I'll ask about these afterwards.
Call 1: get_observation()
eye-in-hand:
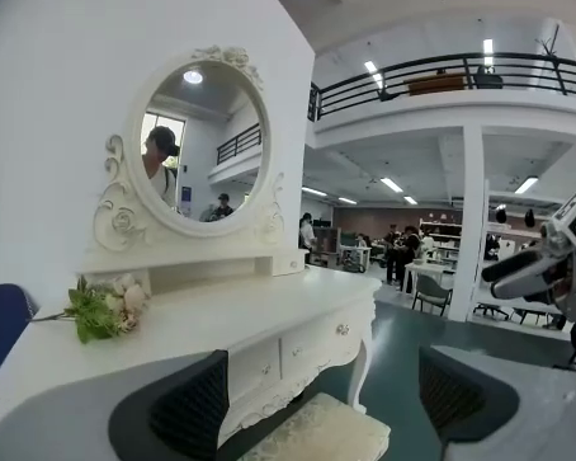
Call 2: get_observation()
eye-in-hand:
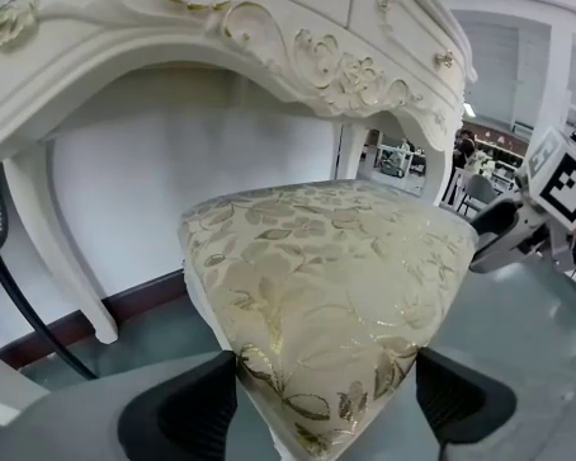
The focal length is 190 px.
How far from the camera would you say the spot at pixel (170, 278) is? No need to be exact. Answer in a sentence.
The spot at pixel (170, 278) sits about 2 ft away.
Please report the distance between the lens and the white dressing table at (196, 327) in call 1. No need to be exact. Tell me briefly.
Roughly 1 ft.
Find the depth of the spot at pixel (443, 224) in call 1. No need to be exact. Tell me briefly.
16 ft.
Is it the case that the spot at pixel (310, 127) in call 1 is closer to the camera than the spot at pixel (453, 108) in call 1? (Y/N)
N
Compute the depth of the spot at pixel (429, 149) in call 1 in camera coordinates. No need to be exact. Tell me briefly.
Roughly 9 ft from the viewpoint.
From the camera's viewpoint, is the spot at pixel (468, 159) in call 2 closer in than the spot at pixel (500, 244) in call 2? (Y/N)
N
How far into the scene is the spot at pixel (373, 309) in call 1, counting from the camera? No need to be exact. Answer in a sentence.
It's 2 ft away.
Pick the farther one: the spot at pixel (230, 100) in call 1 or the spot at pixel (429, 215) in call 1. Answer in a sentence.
The spot at pixel (429, 215) in call 1 is farther.
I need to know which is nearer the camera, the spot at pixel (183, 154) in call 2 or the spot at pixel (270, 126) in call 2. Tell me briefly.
The spot at pixel (183, 154) in call 2, I think.
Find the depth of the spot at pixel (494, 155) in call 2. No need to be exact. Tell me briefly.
Around 12 ft.
